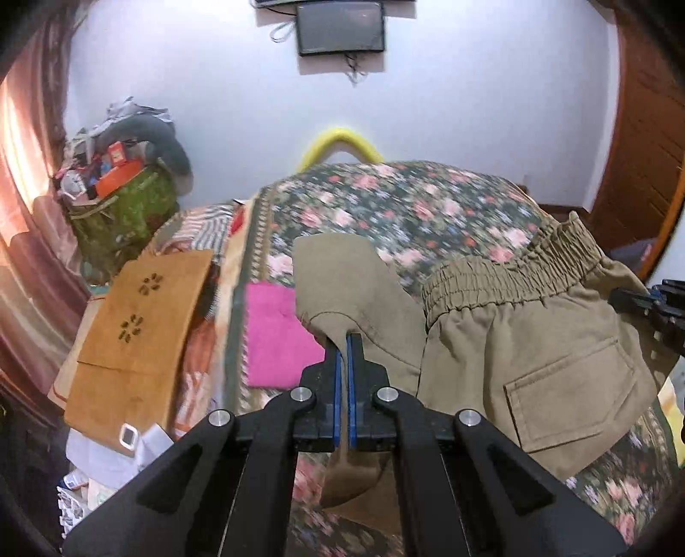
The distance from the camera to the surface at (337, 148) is 127.9 cm.
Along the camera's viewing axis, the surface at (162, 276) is 54.7 cm out.
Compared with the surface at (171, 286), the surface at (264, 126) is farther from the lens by 64.5 cm.
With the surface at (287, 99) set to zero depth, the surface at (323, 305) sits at -95.3 cm.
